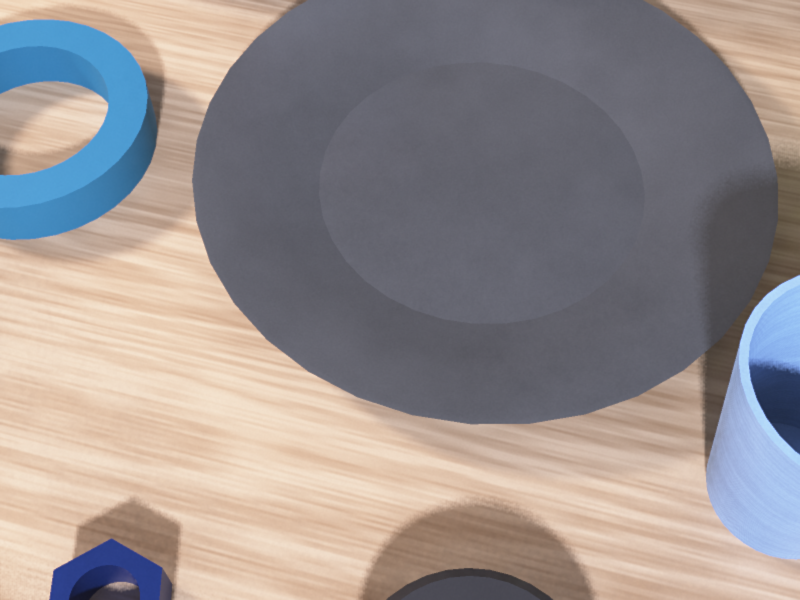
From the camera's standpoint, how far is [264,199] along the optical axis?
480 mm

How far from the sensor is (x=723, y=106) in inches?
19.66

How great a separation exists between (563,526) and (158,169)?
24.4cm

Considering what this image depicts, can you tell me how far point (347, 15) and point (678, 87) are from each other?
162mm

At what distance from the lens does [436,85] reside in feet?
1.72

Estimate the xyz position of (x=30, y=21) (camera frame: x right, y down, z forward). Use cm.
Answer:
(-17.6, -13.3, 51.8)

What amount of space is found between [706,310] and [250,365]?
0.618 feet

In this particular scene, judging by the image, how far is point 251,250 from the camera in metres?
0.46

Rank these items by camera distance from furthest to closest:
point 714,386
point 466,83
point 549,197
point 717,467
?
point 466,83 → point 549,197 → point 714,386 → point 717,467

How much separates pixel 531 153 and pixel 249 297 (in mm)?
151

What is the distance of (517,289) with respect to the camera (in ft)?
1.53

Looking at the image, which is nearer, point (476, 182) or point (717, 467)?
point (717, 467)

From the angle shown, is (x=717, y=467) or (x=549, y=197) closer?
(x=717, y=467)

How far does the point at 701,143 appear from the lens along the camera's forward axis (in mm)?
495

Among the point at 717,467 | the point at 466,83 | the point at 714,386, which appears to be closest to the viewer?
the point at 717,467

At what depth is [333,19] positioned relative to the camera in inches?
20.82

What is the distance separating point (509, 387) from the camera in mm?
428

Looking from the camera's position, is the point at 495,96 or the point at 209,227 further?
the point at 495,96

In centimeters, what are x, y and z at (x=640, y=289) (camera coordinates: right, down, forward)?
(10.2, -0.4, 46.0)

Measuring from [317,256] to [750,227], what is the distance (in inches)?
7.30

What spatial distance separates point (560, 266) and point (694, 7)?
0.591 feet

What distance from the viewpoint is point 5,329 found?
0.46m

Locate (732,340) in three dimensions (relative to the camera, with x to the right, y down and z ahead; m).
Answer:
(0.140, 0.017, 0.457)
